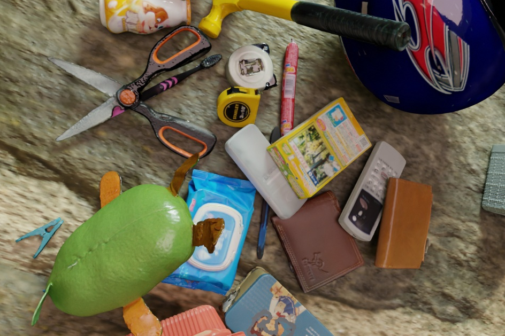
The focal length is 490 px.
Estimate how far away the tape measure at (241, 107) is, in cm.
66.8
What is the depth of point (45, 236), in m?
0.594
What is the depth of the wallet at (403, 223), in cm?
73.7
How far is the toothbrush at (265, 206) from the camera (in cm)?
69.6
